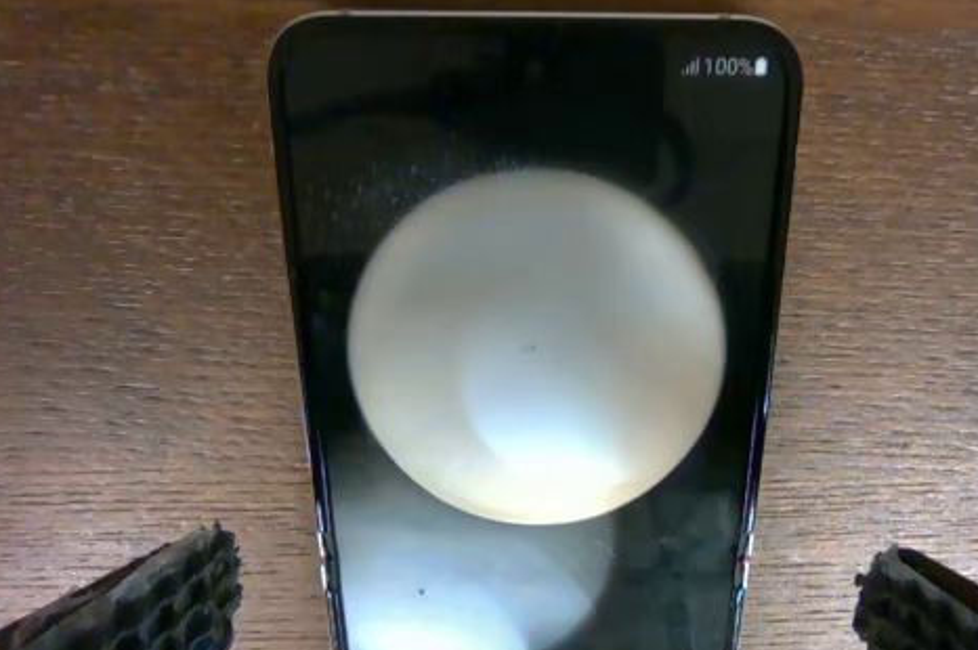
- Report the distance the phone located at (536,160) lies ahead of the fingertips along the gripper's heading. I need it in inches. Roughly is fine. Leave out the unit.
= 1
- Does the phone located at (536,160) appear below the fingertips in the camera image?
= no
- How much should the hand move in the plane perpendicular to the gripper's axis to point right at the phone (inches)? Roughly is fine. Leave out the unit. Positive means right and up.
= +0, +2
